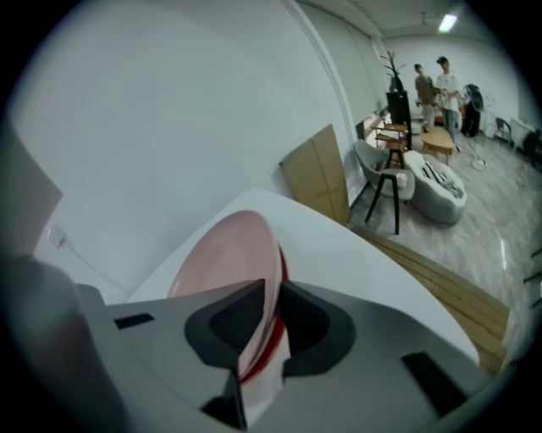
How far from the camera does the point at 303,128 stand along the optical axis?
66.6cm

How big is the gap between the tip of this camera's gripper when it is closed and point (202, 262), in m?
0.159

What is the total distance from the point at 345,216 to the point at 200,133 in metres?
1.378

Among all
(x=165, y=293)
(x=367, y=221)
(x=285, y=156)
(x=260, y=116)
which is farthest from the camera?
(x=367, y=221)

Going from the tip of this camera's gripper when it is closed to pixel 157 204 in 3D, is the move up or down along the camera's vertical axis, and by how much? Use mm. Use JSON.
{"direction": "up", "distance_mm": 102}

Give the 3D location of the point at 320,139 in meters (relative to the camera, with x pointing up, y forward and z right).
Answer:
(0.491, 0.717, 0.308)

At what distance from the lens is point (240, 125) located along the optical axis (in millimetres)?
487

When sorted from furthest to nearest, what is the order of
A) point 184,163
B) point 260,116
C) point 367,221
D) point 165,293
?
point 367,221 → point 260,116 → point 184,163 → point 165,293

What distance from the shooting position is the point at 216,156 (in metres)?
0.481

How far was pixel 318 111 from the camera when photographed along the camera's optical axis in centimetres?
67.8

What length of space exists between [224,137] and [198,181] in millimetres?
217

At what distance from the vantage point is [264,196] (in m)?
0.360

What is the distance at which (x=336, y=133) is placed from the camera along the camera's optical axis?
0.827 m

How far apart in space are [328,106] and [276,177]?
701 millimetres

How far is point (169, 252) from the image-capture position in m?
0.486

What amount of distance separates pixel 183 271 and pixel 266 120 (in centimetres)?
68.1

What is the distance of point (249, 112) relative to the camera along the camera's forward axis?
0.484m

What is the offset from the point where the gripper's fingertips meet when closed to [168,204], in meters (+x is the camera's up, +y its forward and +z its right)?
(0.103, 0.329, -0.413)

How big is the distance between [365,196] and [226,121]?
5.433 ft

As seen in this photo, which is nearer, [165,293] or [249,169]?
[165,293]

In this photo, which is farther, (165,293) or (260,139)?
(260,139)

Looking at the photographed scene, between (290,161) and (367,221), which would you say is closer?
(290,161)

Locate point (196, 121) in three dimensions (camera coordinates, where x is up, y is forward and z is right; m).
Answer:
(0.375, 0.388, -0.299)

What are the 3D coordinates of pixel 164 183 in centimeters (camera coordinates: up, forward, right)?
(13.1, 40.3, -41.9)

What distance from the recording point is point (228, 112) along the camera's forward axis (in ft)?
1.442

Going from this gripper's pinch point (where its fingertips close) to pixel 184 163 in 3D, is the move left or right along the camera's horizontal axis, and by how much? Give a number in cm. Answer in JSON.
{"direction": "left", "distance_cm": 33.9}

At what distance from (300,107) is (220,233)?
0.818 metres
